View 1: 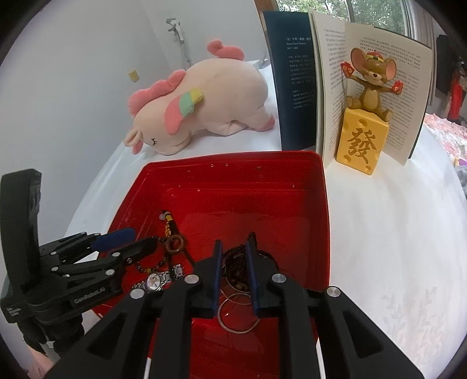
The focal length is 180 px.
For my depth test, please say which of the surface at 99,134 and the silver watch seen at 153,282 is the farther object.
The surface at 99,134
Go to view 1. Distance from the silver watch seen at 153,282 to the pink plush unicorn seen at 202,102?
28.0 cm
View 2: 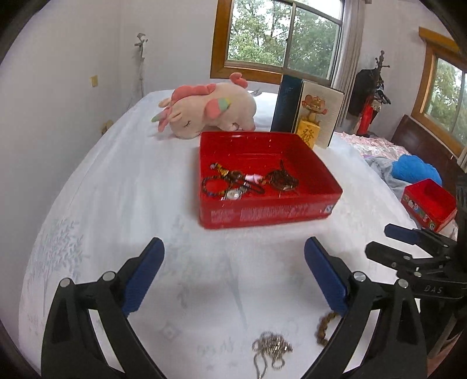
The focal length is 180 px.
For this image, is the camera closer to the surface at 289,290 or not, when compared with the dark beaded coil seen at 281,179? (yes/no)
Yes
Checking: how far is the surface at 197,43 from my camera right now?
128.8 cm
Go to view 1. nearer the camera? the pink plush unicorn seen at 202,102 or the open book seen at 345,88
The open book
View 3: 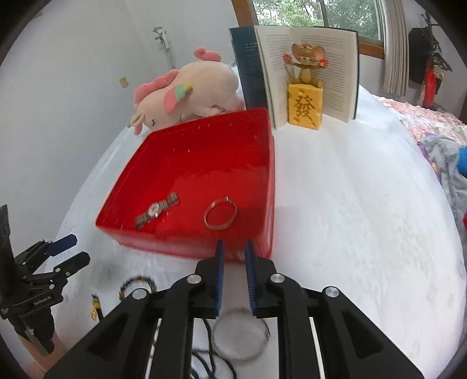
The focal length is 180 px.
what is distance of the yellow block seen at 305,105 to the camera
29.1 cm
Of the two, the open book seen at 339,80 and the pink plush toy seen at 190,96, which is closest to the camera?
The open book
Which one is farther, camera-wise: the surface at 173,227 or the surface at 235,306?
The surface at 173,227
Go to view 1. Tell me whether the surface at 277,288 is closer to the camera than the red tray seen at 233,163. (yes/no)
Yes
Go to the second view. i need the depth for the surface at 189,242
26.5 cm
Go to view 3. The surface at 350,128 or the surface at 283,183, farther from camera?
The surface at 350,128
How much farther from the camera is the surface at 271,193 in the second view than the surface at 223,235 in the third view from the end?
13.8 cm
